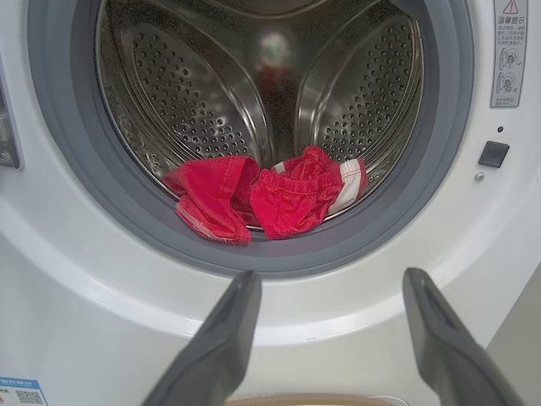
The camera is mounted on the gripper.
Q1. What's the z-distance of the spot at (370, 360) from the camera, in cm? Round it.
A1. 40

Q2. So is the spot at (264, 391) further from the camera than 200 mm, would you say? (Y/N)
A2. Y

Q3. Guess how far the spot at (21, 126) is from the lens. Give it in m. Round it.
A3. 0.30

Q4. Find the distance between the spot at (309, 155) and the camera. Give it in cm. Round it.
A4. 42

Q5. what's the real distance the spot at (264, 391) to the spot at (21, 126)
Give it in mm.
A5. 355

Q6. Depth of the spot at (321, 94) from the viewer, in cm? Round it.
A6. 55

